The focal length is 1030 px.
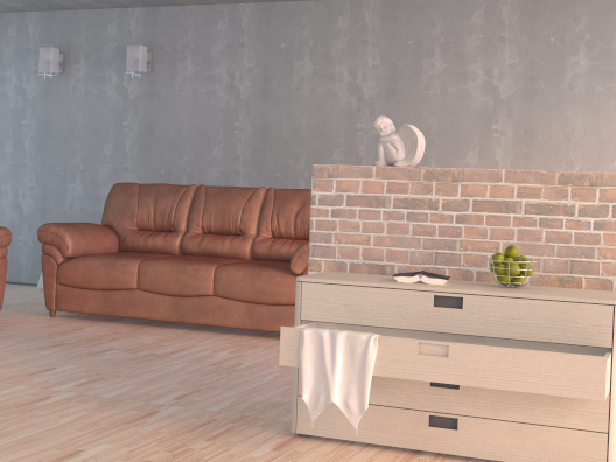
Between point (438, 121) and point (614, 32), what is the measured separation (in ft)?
4.58

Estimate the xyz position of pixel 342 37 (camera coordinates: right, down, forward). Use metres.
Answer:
(0.27, -1.52, 8.17)

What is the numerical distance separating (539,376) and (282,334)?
90 cm

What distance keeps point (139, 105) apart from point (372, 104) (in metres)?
2.07

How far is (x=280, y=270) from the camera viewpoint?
259 inches

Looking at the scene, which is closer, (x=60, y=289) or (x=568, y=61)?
(x=60, y=289)

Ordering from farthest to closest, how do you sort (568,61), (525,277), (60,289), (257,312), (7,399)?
(568,61), (60,289), (257,312), (7,399), (525,277)

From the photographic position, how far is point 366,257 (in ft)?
14.2

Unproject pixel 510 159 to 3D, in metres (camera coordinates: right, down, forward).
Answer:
(1.49, -0.53, 7.75)

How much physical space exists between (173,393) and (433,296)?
4.89 feet

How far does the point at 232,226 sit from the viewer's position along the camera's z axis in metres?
7.38

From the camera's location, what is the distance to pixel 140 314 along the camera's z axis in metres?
6.86

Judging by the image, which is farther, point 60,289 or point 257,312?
point 60,289

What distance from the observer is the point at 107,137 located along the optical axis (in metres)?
8.90

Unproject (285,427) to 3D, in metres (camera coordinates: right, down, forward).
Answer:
(-0.09, 0.78, 4.13)

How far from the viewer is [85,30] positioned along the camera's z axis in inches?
353

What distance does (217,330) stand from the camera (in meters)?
6.84

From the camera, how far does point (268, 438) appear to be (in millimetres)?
3943

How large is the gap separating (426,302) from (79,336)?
3.12 metres

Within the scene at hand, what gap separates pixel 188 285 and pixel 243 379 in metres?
1.70

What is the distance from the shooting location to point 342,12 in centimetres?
816

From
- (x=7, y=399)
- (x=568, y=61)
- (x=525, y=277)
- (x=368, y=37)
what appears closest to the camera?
(x=525, y=277)
